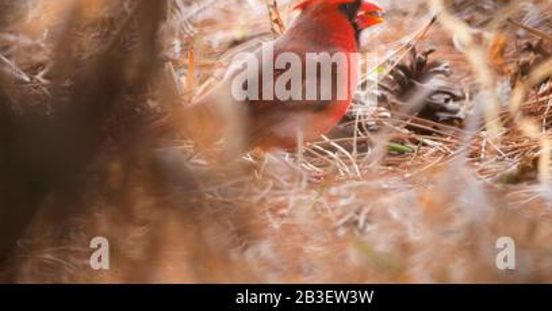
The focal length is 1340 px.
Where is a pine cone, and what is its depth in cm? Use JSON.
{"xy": [424, 89], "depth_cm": 105.3}
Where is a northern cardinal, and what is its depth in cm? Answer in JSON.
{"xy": [294, 111], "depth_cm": 94.3}
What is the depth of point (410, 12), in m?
1.069
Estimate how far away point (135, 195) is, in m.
0.787
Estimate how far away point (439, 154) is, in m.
0.986
